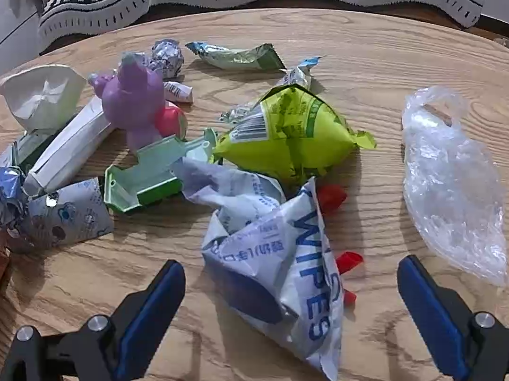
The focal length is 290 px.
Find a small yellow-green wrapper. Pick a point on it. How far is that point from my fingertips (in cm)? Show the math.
Where the fingertips would meet: at (294, 265), depth ≈ 12.9 cm
Small yellow-green wrapper: at (292, 136), depth ≈ 13.8 cm
Forward = object depth - fingertip depth = 13.8 - 12.9 = 0.9 cm
Right of the fingertips ≈ -0.1 cm
Down from the fingertips ≈ -6.0 cm
Straight-line distance = √(forward² + right² + down²) = √(0.9² + (-0.1)² + (-6.0)²) = 6.1 cm
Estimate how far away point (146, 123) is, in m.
0.16
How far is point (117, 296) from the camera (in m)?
0.14
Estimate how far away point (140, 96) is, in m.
0.15
